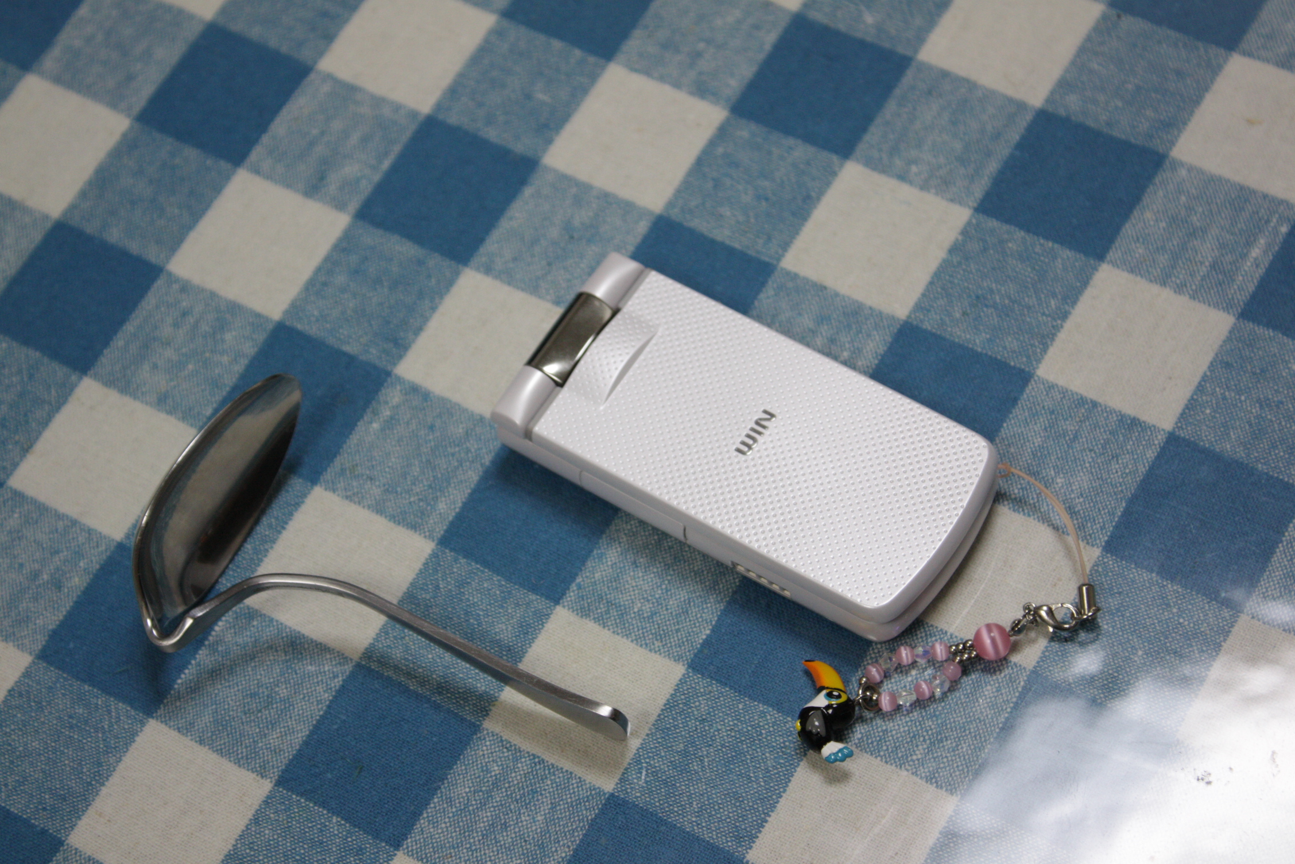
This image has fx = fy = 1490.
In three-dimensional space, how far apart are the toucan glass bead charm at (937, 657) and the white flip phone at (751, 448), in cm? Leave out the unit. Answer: 5.6
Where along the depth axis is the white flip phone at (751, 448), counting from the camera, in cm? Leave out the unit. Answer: 29.8
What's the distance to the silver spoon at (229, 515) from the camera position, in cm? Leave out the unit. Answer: 31.6
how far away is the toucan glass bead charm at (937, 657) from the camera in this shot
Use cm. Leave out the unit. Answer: 29.8
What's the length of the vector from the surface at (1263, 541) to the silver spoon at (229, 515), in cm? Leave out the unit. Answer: 21.5
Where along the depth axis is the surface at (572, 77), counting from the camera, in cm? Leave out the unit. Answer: 35.9
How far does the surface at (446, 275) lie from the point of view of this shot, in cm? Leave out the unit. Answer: 34.3
